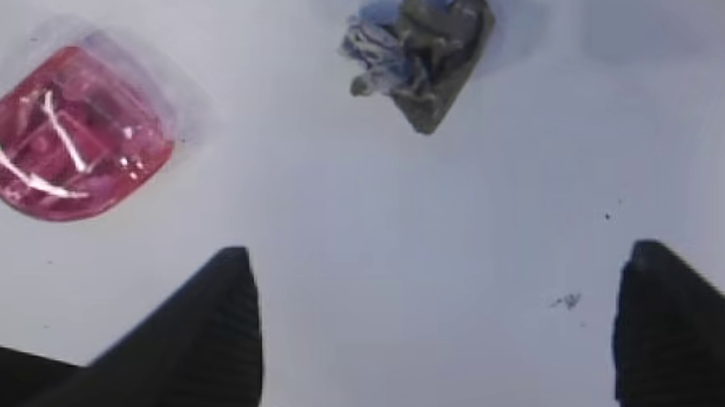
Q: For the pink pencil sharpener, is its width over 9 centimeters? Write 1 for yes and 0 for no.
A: 0
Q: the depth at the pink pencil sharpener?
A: It's roughly 18.7 centimeters from the lens.
